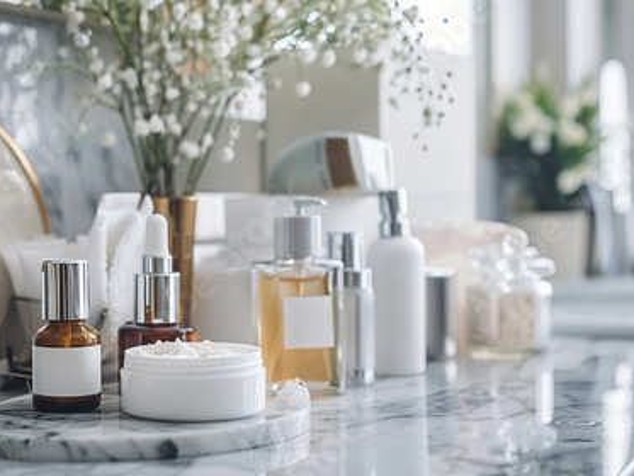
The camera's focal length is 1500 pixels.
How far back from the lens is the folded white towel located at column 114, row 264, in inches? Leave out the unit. 41.8
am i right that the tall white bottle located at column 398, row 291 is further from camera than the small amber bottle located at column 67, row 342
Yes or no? yes
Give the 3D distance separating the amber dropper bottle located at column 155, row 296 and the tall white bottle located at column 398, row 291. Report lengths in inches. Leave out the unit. 10.6
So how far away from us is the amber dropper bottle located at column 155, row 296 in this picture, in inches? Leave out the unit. 38.7
